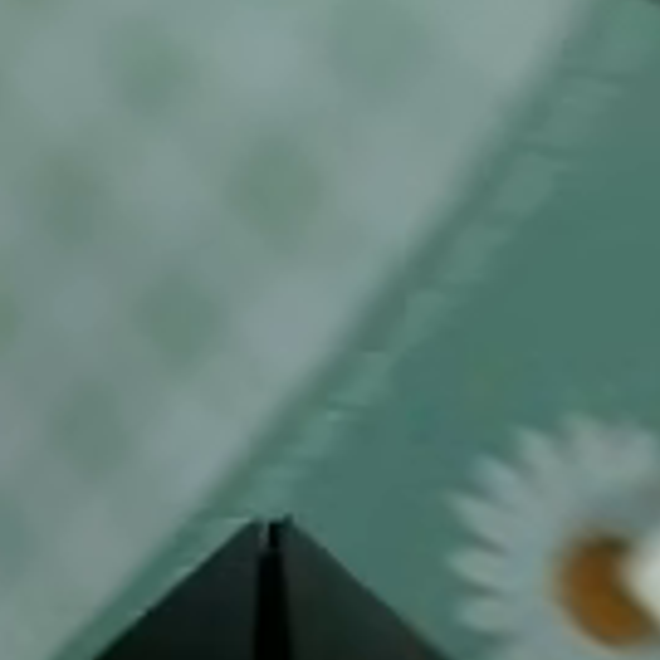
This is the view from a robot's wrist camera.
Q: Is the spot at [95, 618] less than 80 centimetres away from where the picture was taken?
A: Yes.
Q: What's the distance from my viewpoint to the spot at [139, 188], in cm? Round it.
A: 53
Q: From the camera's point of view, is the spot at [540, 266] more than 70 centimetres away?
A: No.
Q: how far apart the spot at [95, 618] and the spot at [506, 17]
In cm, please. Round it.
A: 33
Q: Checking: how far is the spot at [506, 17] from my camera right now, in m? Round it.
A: 0.47
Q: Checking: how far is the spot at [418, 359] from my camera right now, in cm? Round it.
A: 48
